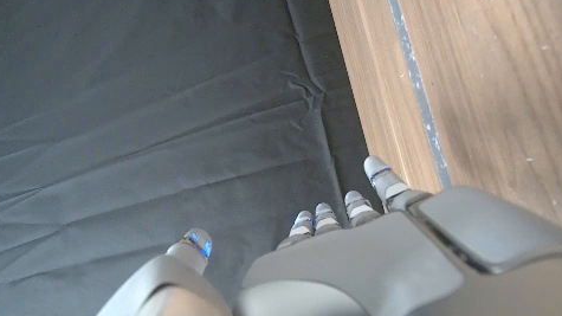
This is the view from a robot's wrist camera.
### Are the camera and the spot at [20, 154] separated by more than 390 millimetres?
Yes.

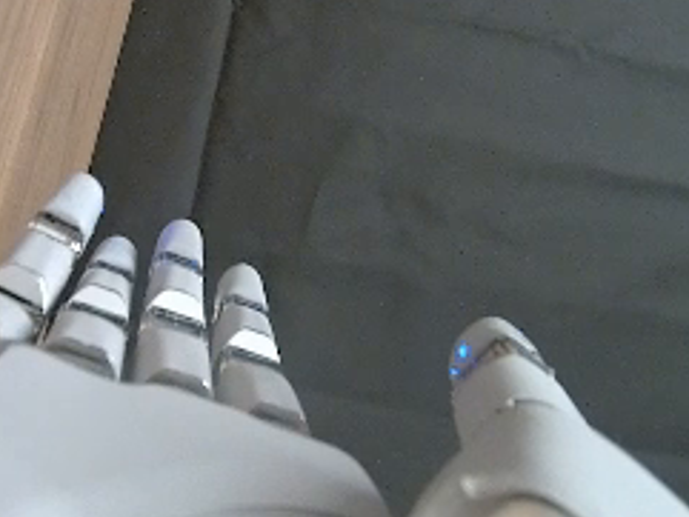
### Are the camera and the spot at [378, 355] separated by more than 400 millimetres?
Yes.

